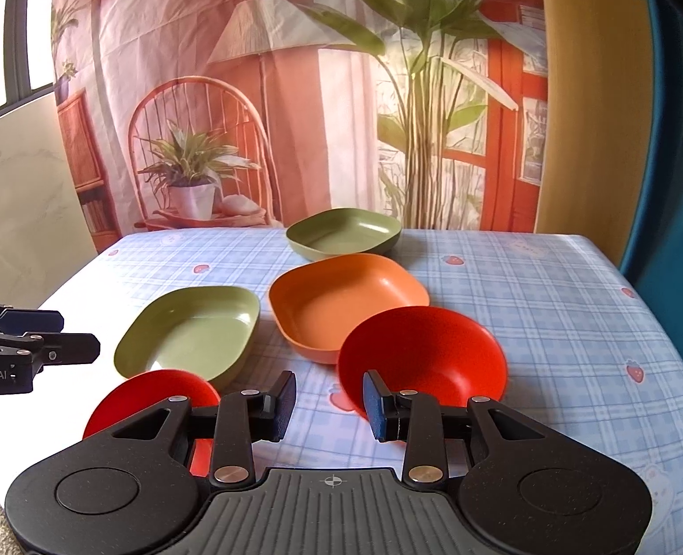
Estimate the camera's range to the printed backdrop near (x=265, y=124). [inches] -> 23.0
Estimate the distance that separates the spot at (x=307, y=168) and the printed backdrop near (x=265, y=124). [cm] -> 12.3
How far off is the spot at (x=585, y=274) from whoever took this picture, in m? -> 0.386
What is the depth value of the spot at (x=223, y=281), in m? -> 0.431
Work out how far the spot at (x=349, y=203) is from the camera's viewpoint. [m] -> 0.642
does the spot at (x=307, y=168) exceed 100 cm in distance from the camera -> No
